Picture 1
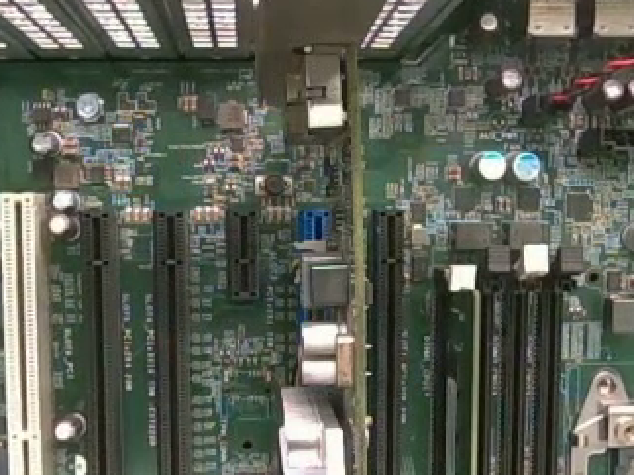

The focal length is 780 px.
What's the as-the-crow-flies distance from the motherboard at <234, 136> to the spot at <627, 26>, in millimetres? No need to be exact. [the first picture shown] ~111 mm
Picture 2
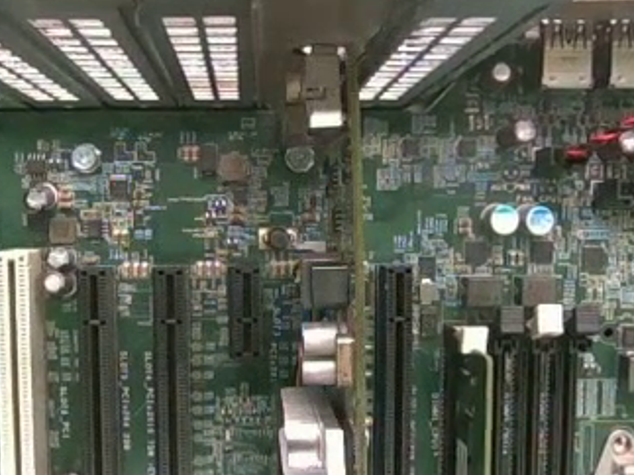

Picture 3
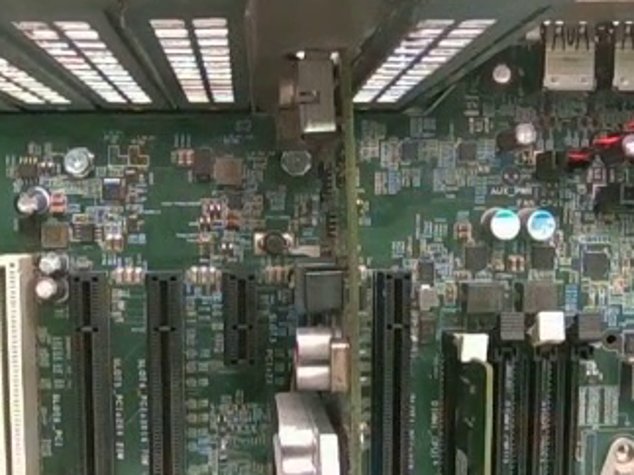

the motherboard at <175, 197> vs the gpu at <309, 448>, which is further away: the motherboard
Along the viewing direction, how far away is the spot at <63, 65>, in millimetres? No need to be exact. ~146 mm
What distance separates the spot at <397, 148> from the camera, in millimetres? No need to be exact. ~214 mm
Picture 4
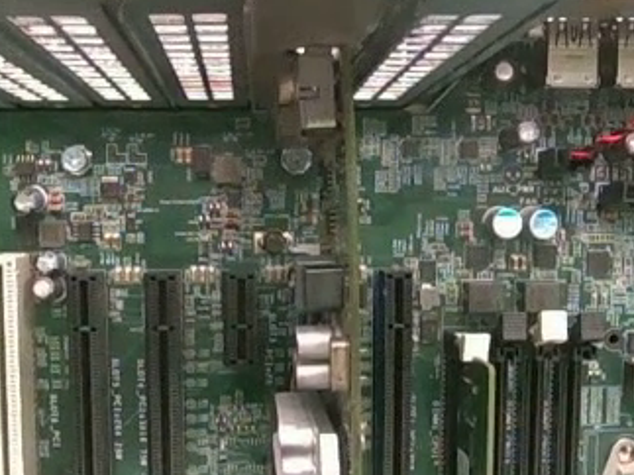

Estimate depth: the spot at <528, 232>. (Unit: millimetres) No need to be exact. ~214 mm
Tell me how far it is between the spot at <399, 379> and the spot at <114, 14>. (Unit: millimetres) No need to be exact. ~132 mm
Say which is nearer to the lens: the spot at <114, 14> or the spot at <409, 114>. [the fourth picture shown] the spot at <114, 14>
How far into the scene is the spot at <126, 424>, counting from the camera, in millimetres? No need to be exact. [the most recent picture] ~206 mm
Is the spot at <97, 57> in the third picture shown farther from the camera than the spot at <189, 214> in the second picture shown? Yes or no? no
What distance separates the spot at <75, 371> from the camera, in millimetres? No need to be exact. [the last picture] ~204 mm
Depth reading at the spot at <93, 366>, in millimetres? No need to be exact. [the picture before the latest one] ~206 mm
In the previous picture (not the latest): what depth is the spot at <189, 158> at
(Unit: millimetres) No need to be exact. ~209 mm
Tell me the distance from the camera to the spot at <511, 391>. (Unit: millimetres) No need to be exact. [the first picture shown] ~229 mm
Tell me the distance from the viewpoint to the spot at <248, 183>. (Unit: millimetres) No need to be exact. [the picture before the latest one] ~210 mm
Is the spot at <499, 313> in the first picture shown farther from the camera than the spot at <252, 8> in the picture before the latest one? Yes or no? yes
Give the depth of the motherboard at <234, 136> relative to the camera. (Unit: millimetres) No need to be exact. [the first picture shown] ~223 mm
